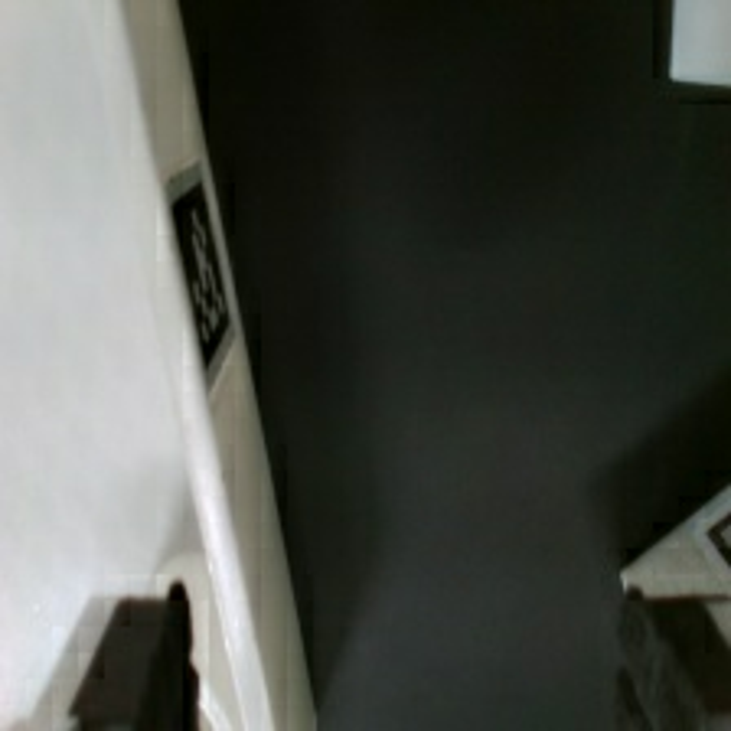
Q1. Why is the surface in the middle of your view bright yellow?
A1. It isn't yellow; the surface in the middle is a dark grey, nearly black.

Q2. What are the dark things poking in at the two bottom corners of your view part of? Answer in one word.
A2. Gripper

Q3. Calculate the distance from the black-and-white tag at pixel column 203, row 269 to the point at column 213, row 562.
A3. Estimated: 3.6 centimetres.

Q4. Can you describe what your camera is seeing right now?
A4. I'm looking at a plain, dark surface with a large, pale, smooth object running along the left side. A black-and-white patterned marker is on the side of that object, and parts of other pale objects show at the right edge. The dark tips of my gripper are visible in the bottom corners.

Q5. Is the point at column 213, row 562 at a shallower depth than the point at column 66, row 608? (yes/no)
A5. Yes

